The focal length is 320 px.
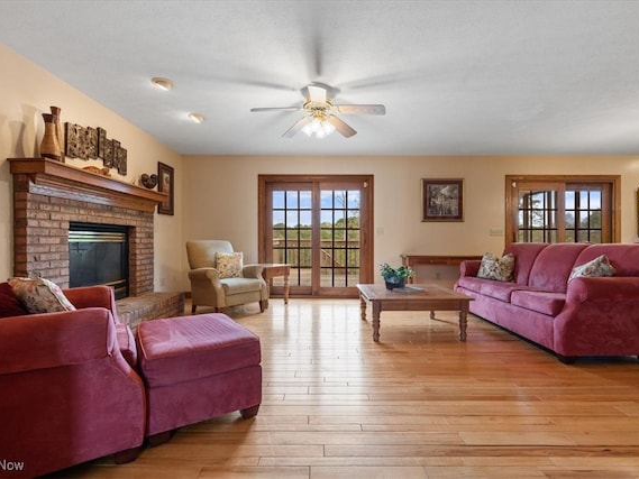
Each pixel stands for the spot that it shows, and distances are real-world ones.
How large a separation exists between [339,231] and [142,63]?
3.64 metres

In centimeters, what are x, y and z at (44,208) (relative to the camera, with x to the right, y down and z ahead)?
(-219, -25, 257)

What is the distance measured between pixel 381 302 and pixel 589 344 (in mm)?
1643

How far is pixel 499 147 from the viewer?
4953 mm

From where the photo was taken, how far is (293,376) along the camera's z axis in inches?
92.5

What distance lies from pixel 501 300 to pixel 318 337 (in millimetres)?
1966

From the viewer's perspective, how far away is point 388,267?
357 centimetres

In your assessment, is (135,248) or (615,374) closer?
(615,374)

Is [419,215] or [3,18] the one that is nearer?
[3,18]

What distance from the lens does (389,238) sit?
5.44 metres

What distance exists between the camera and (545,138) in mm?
4490

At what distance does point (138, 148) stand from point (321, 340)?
10.9 ft

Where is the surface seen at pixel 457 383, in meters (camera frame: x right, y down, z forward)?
(0.95, 0.99, 2.21)

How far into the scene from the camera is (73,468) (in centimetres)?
143

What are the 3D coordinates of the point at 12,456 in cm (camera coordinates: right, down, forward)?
(-118, 83, 124)

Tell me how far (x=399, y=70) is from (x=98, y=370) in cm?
284

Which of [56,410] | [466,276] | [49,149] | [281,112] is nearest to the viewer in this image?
[56,410]

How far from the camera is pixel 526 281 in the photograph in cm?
379

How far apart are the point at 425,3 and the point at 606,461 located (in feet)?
8.38

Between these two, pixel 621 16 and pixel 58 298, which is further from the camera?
pixel 621 16

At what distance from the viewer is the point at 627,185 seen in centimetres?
533

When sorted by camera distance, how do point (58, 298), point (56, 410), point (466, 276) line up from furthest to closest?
point (466, 276) > point (58, 298) > point (56, 410)

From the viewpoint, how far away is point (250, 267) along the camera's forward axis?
4529 millimetres
